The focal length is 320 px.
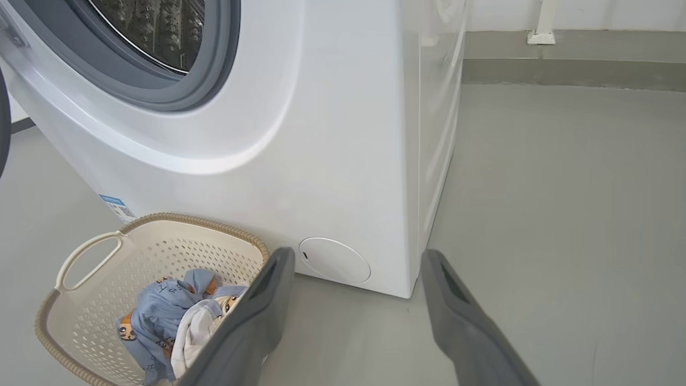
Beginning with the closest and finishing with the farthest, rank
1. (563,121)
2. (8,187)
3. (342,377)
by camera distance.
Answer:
(342,377) < (563,121) < (8,187)

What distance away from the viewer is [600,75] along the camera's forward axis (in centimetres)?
77.9

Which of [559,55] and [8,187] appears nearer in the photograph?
[559,55]

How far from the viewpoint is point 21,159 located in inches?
43.82

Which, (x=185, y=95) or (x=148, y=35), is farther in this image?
(x=148, y=35)

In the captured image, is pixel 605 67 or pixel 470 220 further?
pixel 605 67

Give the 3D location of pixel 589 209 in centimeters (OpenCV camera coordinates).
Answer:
(41.0, 2.7, 52.1)

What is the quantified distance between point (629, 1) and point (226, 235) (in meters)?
1.168

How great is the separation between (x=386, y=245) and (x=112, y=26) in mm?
454

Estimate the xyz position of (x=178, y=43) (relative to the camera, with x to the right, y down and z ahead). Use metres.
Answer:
(-0.243, -0.221, 0.480)

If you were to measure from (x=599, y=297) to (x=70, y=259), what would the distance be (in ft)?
2.331

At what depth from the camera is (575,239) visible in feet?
1.579

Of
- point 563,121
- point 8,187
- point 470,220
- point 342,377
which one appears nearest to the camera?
point 342,377

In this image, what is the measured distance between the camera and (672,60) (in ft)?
2.318

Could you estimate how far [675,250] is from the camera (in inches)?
17.10

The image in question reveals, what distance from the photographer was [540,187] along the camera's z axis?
22.67 inches

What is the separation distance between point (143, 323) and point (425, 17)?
46.2cm

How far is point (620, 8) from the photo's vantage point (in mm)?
853

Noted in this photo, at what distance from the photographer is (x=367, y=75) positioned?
242 millimetres

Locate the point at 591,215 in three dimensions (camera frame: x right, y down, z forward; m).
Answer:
(0.406, 0.036, 0.510)

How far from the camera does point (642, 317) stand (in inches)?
14.82

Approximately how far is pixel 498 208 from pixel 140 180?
58.3 centimetres

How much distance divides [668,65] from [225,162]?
38.81 inches
